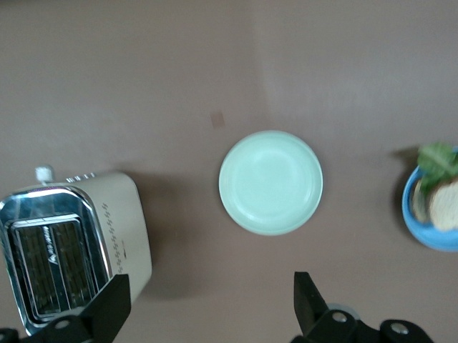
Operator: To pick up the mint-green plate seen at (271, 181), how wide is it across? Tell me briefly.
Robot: It's about 20 cm across.
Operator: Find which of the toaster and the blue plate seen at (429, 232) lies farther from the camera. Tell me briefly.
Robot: The blue plate.
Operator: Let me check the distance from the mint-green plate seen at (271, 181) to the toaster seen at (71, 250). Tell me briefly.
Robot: Roughly 36 cm in a straight line.
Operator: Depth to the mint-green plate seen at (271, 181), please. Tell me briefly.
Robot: That's 55 cm.
